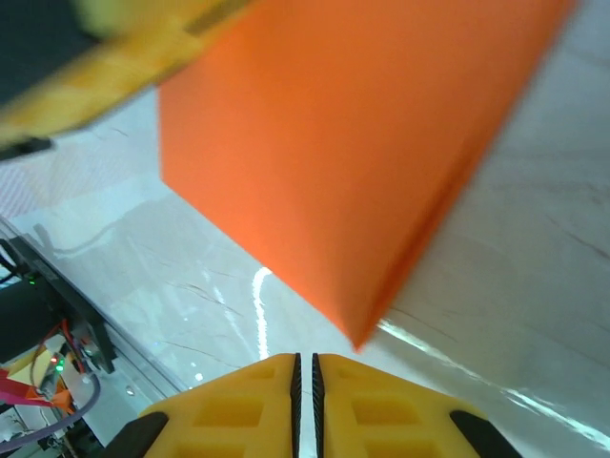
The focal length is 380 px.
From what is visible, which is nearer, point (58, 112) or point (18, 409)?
point (58, 112)

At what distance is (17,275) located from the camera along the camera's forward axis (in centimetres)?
40.8

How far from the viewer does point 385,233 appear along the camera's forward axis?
0.082 meters

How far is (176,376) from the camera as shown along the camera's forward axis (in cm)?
23.2

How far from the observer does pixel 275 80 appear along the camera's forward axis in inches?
3.33

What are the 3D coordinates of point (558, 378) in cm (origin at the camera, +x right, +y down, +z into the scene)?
(4.9, 2.8, 7.0)

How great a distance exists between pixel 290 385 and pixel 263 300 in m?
0.056

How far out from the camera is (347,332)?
105 mm

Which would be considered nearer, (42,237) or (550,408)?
(550,408)

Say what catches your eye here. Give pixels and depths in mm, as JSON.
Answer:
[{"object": "paper", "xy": [334, 162], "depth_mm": 83}]

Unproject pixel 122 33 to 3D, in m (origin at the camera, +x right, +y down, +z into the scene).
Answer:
(-0.025, -0.027, 0.052)

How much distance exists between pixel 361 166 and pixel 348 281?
0.104 feet

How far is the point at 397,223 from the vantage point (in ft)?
0.260

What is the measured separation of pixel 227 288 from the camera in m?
0.141

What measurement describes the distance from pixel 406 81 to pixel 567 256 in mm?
40

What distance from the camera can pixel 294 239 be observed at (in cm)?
10.3

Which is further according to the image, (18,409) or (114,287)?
(18,409)

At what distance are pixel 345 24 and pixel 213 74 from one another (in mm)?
42
